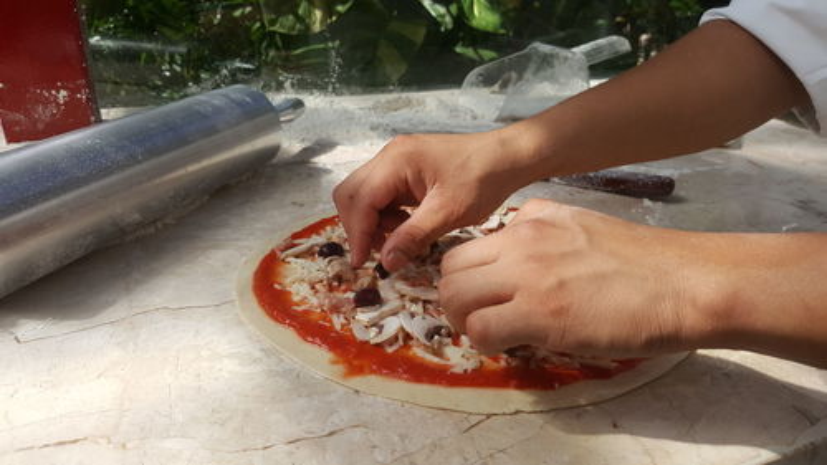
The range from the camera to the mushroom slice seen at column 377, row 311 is 702 millimeters.
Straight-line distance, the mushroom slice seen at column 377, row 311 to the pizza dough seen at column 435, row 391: 88 millimeters.
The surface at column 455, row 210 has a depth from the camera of 694 millimeters.
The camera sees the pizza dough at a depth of 637 millimeters.
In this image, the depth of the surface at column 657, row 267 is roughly 583 millimeters.
